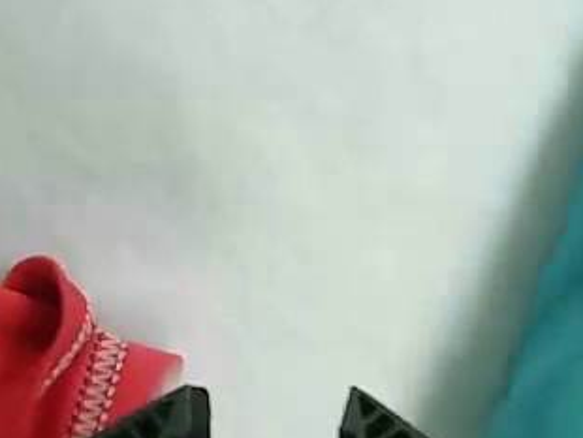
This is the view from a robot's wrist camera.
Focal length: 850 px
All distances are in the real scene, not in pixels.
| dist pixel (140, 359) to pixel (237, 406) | 2.4cm |
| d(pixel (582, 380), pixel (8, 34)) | 12.1cm |
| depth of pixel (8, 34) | 16.0cm |
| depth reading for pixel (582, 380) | 14.9cm |
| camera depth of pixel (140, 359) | 15.9cm |
